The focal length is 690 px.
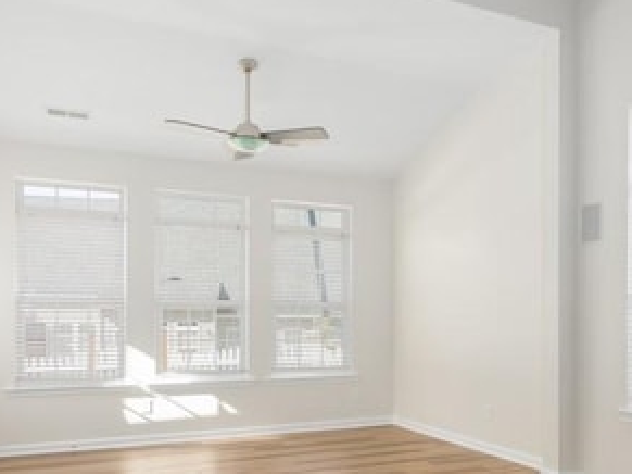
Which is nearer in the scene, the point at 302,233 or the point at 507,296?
the point at 507,296

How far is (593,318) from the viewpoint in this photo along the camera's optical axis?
182 inches

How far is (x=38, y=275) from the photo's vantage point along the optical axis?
21.9 ft

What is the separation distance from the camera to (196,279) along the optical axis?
23.5 ft

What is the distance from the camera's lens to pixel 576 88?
196 inches

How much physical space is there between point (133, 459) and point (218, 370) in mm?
1389

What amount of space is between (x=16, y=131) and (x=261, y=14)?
2.70 m

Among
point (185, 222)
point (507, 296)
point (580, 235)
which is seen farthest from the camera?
point (185, 222)

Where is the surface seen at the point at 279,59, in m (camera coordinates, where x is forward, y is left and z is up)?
(5.64, 0.25, 1.35)

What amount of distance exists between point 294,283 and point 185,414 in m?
1.73

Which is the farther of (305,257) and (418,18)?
(305,257)

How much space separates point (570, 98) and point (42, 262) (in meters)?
4.79

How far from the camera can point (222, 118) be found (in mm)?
6419

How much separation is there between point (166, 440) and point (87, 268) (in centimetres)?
177

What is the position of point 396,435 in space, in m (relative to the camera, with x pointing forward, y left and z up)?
(6.81, -0.82, -2.03)

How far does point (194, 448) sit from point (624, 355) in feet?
12.9

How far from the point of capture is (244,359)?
7.22 meters

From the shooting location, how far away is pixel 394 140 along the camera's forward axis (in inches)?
275

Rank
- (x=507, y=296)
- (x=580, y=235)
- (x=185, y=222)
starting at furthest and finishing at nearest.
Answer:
(x=185, y=222)
(x=507, y=296)
(x=580, y=235)

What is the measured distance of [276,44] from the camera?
17.9 ft

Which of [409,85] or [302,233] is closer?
[409,85]

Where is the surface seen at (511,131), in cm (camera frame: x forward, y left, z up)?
(578, -168, 89)

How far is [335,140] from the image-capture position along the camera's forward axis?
272 inches
